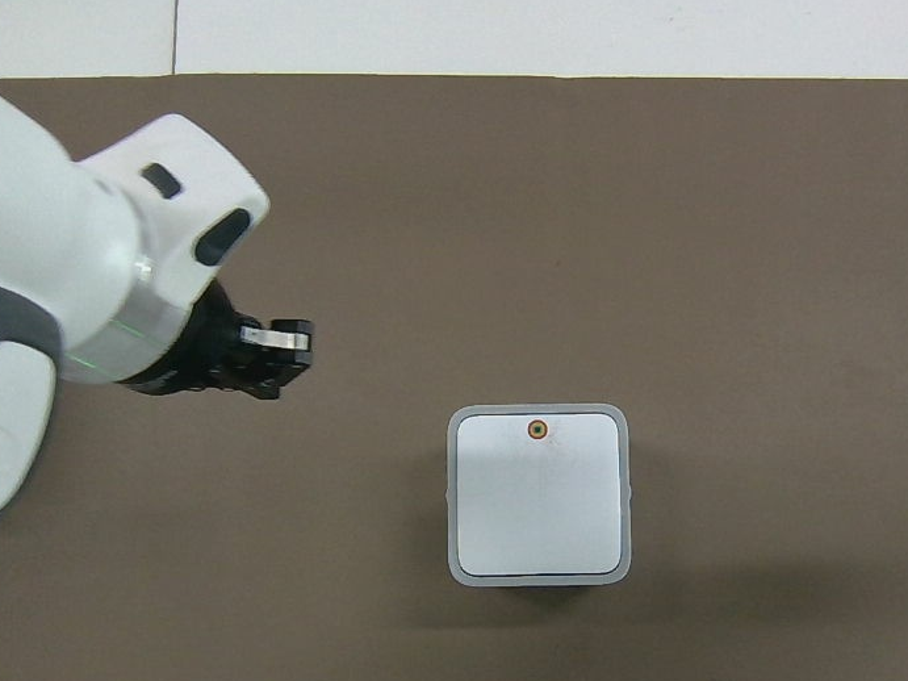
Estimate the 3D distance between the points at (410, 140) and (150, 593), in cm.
50.2
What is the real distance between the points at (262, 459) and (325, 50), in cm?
41.9
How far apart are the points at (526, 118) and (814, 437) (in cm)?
42.1
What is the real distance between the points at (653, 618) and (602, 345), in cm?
26.6
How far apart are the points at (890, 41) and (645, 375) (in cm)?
42.4
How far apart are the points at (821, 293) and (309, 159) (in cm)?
52.0
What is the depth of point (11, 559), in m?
0.846
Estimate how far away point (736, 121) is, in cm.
88.9
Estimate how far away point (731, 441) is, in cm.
85.6
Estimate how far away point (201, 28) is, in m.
0.909
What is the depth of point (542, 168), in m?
0.889
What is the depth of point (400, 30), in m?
0.912
